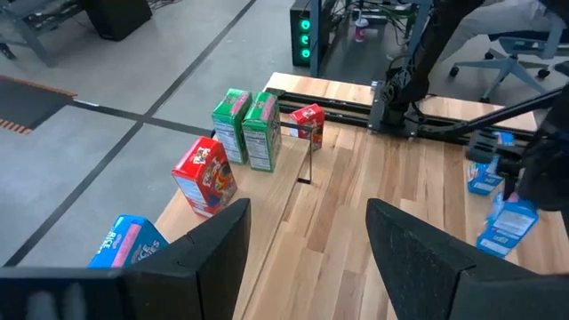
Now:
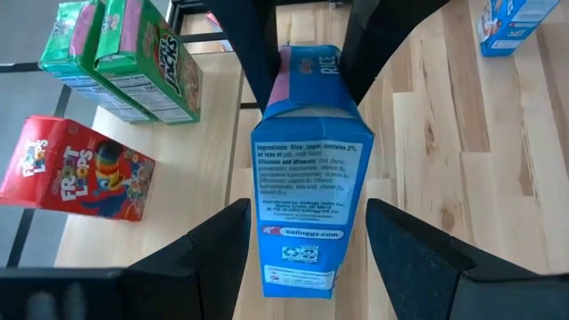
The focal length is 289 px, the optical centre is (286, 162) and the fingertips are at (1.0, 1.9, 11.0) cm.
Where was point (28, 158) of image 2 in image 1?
[198, 155]
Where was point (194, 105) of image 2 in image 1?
[274, 161]
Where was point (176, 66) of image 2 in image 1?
[275, 135]
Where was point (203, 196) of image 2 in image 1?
[265, 217]
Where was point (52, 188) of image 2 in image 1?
[202, 174]
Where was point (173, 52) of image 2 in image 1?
[276, 128]
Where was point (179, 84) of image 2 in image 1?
[273, 145]
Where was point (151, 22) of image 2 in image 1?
[274, 110]
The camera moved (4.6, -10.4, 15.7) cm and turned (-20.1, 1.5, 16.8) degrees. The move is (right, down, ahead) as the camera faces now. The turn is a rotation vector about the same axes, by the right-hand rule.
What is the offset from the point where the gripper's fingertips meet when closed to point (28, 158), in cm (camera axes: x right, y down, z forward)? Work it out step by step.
In image 1: (198, 155)
Lens distortion: small
Corrected for the turn = (198, 155) rotated by (20.1, -1.5, -16.8) degrees = (171, 79)
Parallax in x = 171 - 28 = 143 px
Pixels from centre = 171 - 286 = -115 px
Depth = (focal length · move right - pixels from centre · move ahead) / parallax = (289 · 4.6 - (-115) · 15.7) / 143 = (1329.4 - (-1805.5)) / 143 = 3134.9 / 143 = 21.9 cm
Right of the camera ≈ -19.8 cm
Down from the camera ≈ -0.3 cm
From the fingertips = (right, down, depth) - fingertips = (-19.8, -0.3, 21.9) - (1.0, 1.9, 11.0) = (-20.8, -2.2, 10.9) cm
Would the fingertips close on that exact spot? no
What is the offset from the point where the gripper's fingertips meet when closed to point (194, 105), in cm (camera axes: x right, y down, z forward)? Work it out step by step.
In image 1: (274, 161)
Lens distortion: small
Corrected for the turn = (274, 161) rotated by (20.1, -1.5, -16.8) degrees = (250, 62)
Parallax in x = 250 - 194 = 56 px
Pixels from centre = 250 - 286 = -36 px
Depth = (focal length · move right - pixels from centre · move ahead) / parallax = (289 · 4.6 - (-36) · 15.7) / 56 = (1329.4 - (-565.2)) / 56 = 1894.6 / 56 = 33.8 cm
Right of the camera = (x - centre x) · depth / focal length = (194 - 286) · 33.8 / 289 = -10.8 cm
Down from the camera = (y - centre y) · depth / focal length = (105 - 162) · 33.8 / 289 = -6.7 cm
From the fingertips = (right, down, depth) - fingertips = (-10.8, -6.7, 33.8) - (1.0, 1.9, 11.0) = (-11.8, -8.6, 22.8) cm
Would the fingertips close on that exact spot? no
